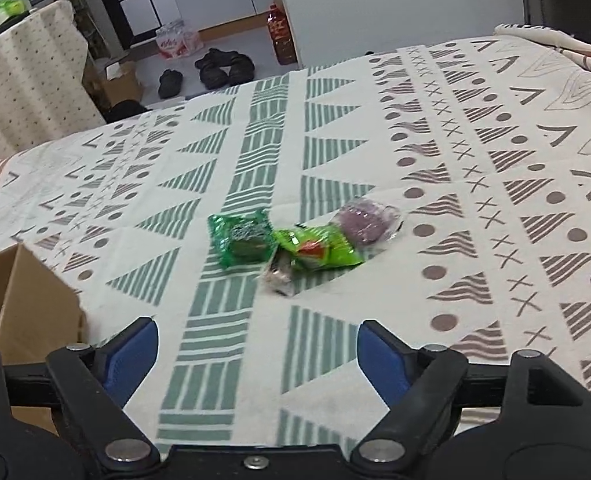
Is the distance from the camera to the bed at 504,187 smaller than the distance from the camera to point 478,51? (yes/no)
yes

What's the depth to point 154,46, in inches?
about 109.4 in

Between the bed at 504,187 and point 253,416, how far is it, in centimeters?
about 26.9 cm

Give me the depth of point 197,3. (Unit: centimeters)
about 241.1 cm

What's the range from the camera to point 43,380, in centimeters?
about 7.8 cm

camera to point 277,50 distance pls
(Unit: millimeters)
about 1832 mm

